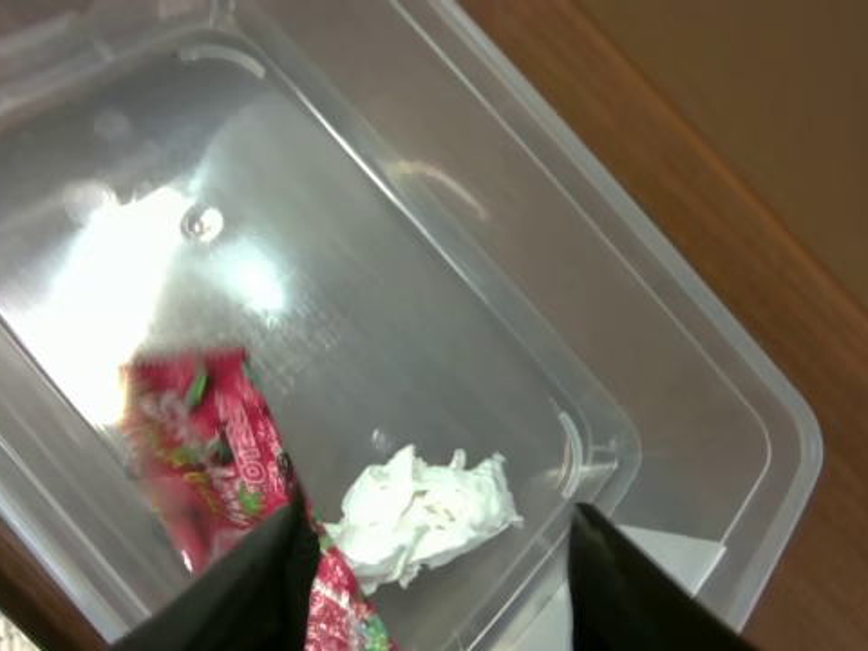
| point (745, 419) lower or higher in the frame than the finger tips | higher |
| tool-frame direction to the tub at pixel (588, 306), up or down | down |
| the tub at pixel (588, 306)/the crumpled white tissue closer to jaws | the crumpled white tissue |
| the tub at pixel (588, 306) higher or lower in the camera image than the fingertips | higher |
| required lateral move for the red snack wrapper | left |
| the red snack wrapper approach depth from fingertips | 3.6 inches |
